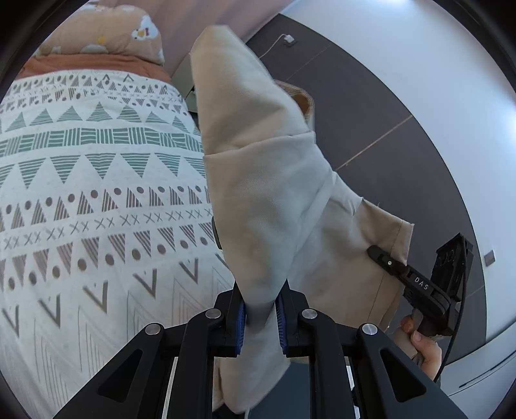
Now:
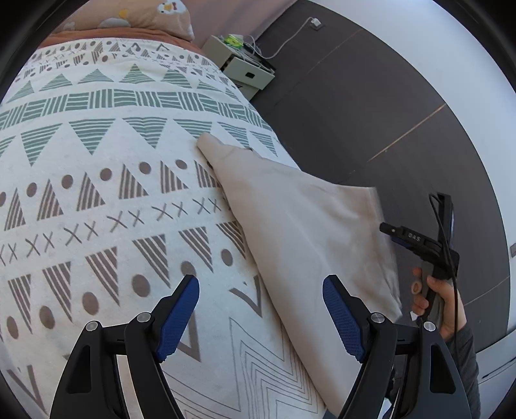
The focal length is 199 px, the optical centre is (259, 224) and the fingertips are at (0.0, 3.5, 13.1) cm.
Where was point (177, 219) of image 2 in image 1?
[107, 229]
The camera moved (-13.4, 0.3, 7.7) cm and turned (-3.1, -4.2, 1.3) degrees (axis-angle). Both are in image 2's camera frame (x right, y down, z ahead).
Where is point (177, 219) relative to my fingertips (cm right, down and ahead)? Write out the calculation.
In image 1: (107, 229)
Lens distortion: too large to triangulate
Estimated depth ≈ 17.6 cm
Right of the camera ≈ -7.7 cm
Down from the camera ≈ -0.4 cm
From the fingertips = (right, down, depth) - fingertips = (-7.7, -0.4, 17.6) - (0.0, 3.5, 13.1) = (-7.7, -3.9, 4.5) cm
Would closing now pinch that exact spot? no
